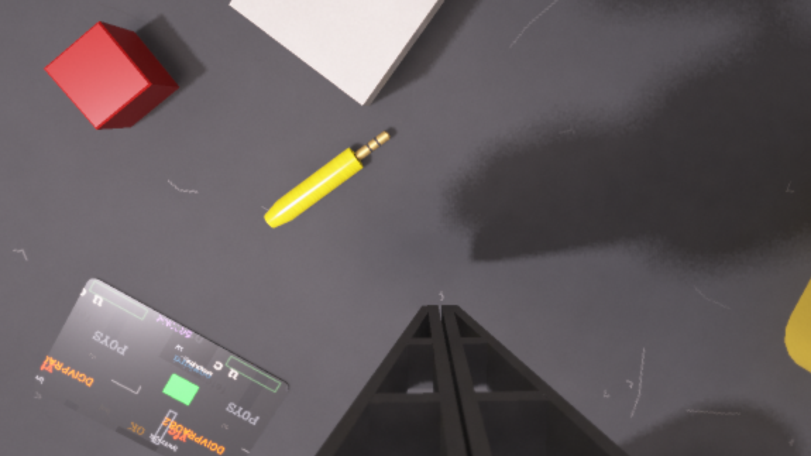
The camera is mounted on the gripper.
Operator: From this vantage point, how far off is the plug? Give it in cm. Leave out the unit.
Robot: 18.2
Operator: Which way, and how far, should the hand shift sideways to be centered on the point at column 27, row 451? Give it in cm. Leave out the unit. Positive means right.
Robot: -16.2
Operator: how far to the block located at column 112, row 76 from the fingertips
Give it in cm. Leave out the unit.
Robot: 12.4
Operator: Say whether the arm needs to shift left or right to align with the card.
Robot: left
